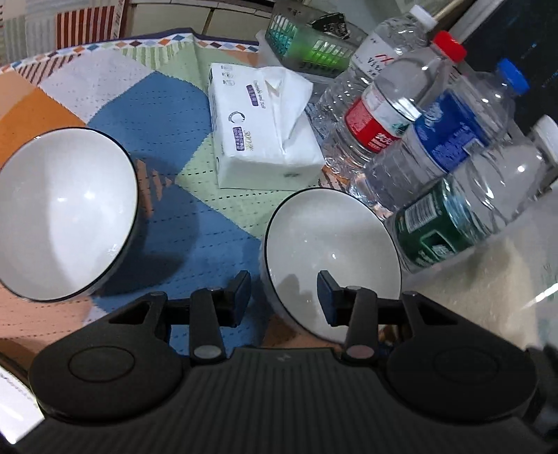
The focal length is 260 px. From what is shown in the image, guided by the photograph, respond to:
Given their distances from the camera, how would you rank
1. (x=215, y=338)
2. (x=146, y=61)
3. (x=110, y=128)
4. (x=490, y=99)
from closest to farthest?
(x=215, y=338)
(x=490, y=99)
(x=110, y=128)
(x=146, y=61)

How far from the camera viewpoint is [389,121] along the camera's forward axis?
22.5 centimetres

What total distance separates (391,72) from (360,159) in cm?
10.2

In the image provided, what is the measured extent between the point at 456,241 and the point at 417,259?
0.138 ft

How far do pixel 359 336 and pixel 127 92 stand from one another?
31.5 cm

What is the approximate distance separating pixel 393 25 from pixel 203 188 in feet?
0.880

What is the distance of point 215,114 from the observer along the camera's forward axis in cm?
22.0

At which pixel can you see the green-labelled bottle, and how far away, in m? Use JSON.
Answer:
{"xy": [435, 227], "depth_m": 0.177}

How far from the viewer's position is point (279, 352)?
0.205ft

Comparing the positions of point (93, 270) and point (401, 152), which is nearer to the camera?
point (93, 270)

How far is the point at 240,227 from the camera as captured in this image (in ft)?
0.739

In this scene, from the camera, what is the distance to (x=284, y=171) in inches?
9.09

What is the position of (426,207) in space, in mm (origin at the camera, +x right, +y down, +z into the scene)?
(115, -9, 185)

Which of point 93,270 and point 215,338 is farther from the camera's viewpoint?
point 93,270

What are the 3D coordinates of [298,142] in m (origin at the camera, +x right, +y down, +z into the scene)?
(0.015, -0.068, 0.227)

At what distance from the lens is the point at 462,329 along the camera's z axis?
0.061 meters

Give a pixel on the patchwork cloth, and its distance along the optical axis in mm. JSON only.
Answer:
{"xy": [163, 115], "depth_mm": 242}

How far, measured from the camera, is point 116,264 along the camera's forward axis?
0.123 metres

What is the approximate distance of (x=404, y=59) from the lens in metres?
0.194
